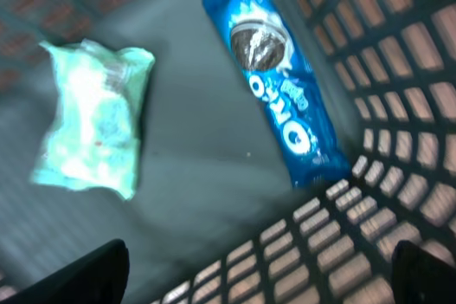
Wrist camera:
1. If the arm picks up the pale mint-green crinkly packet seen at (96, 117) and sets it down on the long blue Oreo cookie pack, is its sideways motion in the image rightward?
yes
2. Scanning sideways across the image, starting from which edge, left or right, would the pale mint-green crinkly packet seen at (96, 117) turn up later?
right
